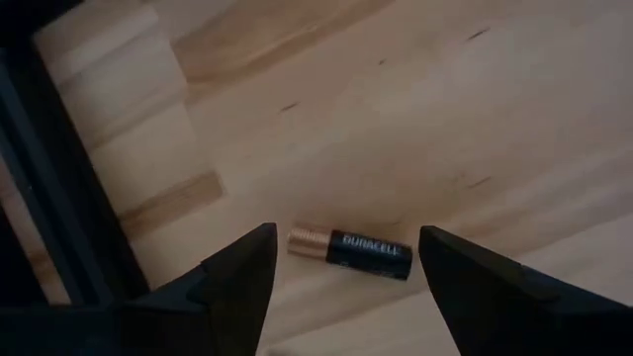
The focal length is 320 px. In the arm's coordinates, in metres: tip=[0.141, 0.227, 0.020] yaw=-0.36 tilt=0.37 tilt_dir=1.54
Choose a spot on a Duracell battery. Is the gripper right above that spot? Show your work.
Duracell battery: pixel (381, 257)
Where the gripper would land: (350, 227)
Error right in the image ≈ 0.012 m
Error up in the image ≈ -0.012 m
Image right, in the arm's axes = (cos(yaw), sin(yaw)) = (cos(-0.36), sin(-0.36)) = (0.936, -0.352)
Image up, in the arm's axes = (-sin(yaw), cos(yaw)) = (0.352, 0.936)
Move = error right · image right + error up · image up = 0.012 · (0.936, -0.352) + (-0.012) · (0.352, 0.936) = (0.007, -0.015) m
New position = tip + move = (0.141, 0.227) + (0.007, -0.015) = (0.148, 0.212) m
Length of the move = √(0.007² + (-0.015)²) = 0.017 m
Lined up (within 0.02 m)? 0.017 < 0.02, so yes
